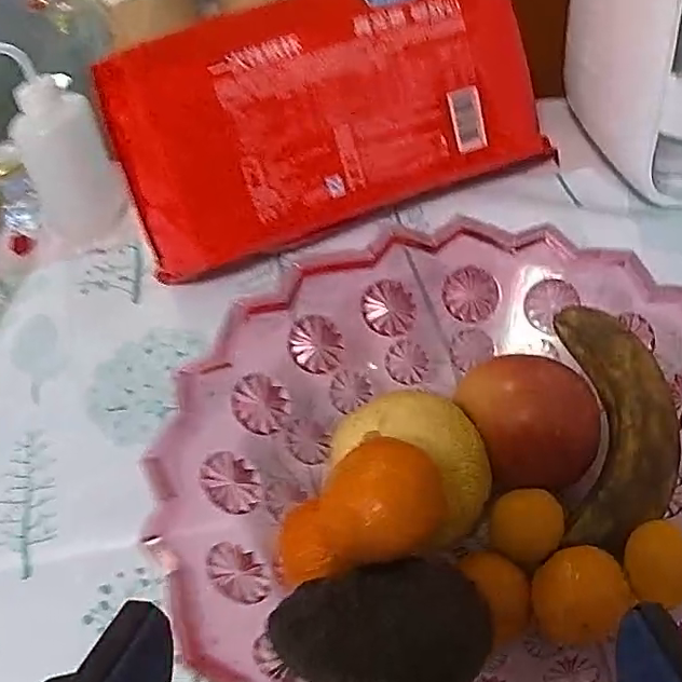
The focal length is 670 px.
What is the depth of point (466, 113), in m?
0.396
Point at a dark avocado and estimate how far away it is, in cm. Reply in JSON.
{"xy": [380, 635], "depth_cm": 20.7}
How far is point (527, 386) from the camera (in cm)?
27.7
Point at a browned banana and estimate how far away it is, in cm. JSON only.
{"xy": [628, 430], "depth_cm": 27.4}
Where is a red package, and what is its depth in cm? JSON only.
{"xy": [326, 127], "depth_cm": 36.6}
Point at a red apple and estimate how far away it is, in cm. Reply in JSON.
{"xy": [531, 424], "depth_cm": 27.3}
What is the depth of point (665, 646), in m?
0.097
